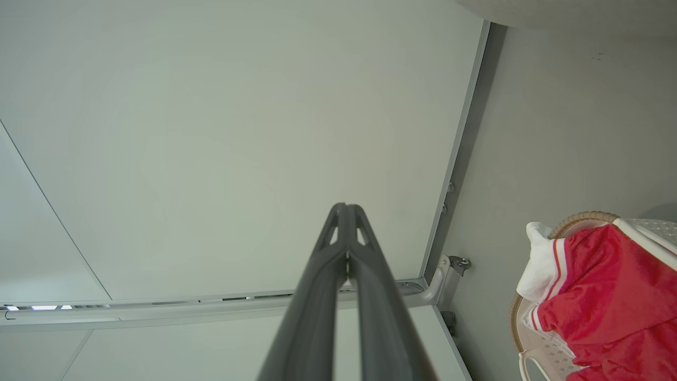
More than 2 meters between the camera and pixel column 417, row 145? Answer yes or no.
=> No.
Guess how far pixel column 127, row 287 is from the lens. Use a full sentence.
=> Pixel column 127, row 287 lies at roughly 0.904 meters from the camera.
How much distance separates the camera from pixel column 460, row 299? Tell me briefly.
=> The depth of pixel column 460, row 299 is 0.931 meters.
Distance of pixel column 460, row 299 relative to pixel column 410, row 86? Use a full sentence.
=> The Euclidean distance from pixel column 410, row 86 to pixel column 460, row 299 measures 0.742 meters.
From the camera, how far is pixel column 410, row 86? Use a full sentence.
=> The camera is separated from pixel column 410, row 86 by 0.666 meters.
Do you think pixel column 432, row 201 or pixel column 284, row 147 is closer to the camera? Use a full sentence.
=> When pixel column 432, row 201 and pixel column 284, row 147 are compared by distance to the camera, the closer is pixel column 284, row 147.
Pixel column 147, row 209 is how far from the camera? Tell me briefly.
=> The camera depth at pixel column 147, row 209 is 0.746 meters.
